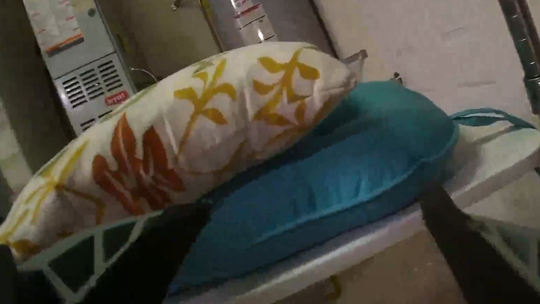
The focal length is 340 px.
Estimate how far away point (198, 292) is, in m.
0.31
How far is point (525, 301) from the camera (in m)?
0.06
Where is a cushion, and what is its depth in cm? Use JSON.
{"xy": [384, 143], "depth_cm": 29.9}
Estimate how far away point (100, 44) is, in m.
1.57
